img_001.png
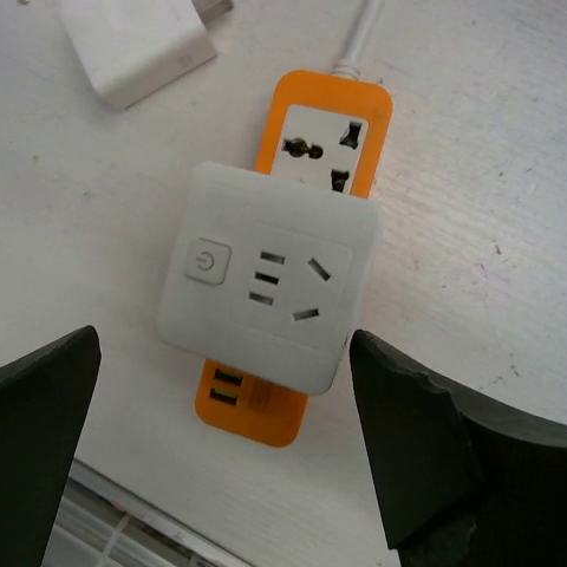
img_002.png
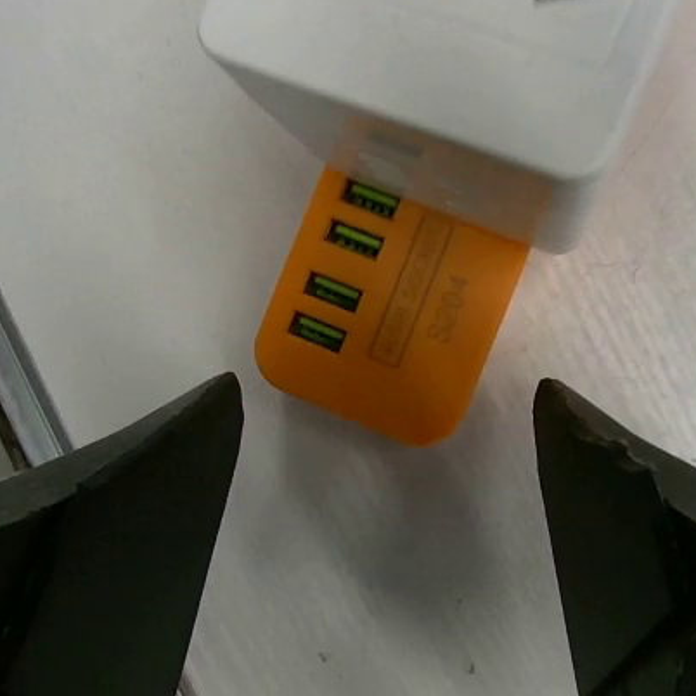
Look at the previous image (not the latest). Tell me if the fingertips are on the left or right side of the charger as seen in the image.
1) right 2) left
1
